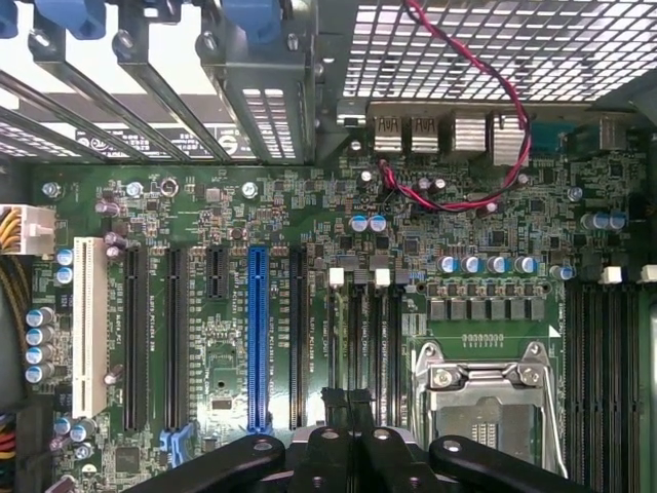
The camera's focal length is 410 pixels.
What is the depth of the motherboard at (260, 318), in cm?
21.3
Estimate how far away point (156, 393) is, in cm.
20.6
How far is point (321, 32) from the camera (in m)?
0.120
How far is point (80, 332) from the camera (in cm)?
19.2
